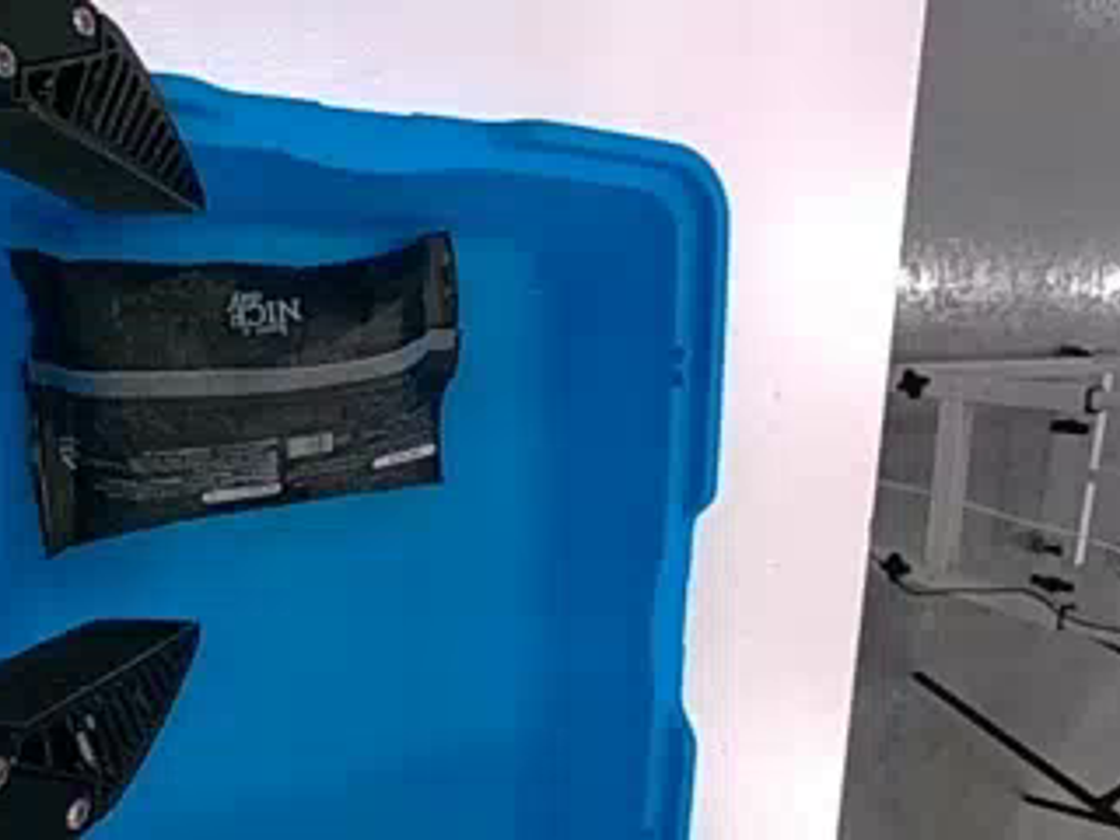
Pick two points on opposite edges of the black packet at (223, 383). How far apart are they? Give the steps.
Physical span ≈ 13.4 cm
Opposite edges: (29, 403), (458, 359)
Span in pixels = √((458 - 29)² + (403 - 359)²) = 431 px
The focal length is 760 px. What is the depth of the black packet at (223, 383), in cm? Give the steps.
Distance = focal length × physical span / span in pixels = 760 × 13.4 / 431 = 23.6 cm
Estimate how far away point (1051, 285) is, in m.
1.777
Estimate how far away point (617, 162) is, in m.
0.233
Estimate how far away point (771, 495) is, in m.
0.381
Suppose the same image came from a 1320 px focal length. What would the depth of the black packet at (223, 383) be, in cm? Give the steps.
Distance = focal length × physical span / span in pixels = 1320 × 13.4 / 431 = 41.0 cm
